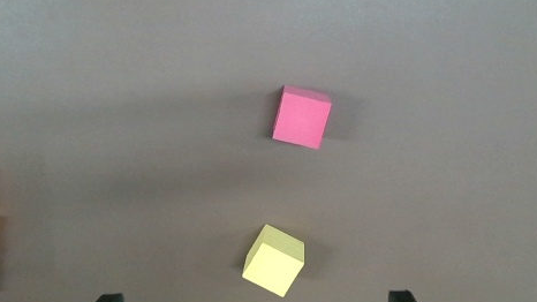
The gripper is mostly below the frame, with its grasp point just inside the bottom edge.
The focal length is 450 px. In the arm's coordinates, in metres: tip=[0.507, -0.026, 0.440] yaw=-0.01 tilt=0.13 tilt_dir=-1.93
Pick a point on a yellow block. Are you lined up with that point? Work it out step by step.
Yellow block: at (275, 258)
Going straight down, the gripper lands at: (288, 110)
Gap right in the picture: about -0.020 m
Gap up in the picture: about -0.198 m
Picture right, in the arm's axes = (cos(yaw), sin(yaw)) = (cos(-0.01), sin(-0.01)) = (1.000, -0.010)
Picture up, in the arm's axes = (-sin(yaw), cos(yaw)) = (0.010, 1.000)
Move = gap right * picture right + gap up * picture up = -0.020 * (1.000, -0.010) + (-0.198) * (0.010, 1.000) = (-0.022, -0.198) m
New position = tip + move = (0.507, -0.026) + (-0.022, -0.198) = (0.485, -0.224) m
Distance to move = sqrt((-0.022)^2 + (-0.198)^2) = 0.199 m
Lined up (within 0.02 m)? 0.199 >= 0.02, so no
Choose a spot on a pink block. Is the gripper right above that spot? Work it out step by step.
Pink block: at (303, 112)
Going straight down, the gripper lands at: (288, 110)
Gap right in the picture: about 0.018 m
Gap up in the picture: about -0.003 m
Picture right, in the arm's axes = (cos(yaw), sin(yaw)) = (cos(-0.01), sin(-0.01)) = (1.000, -0.010)
Picture up, in the arm's axes = (-sin(yaw), cos(yaw)) = (0.010, 1.000)
Move = gap right * picture right + gap up * picture up = 0.018 * (1.000, -0.010) + (-0.003) * (0.010, 1.000) = (0.018, -0.003) m
New position = tip + move = (0.507, -0.026) + (0.018, -0.003) = (0.525, -0.029) m
Distance to move = sqrt(0.018^2 + (-0.003)^2) = 0.018 m
Lined up (within 0.02 m)? 0.018 < 0.02, so yes
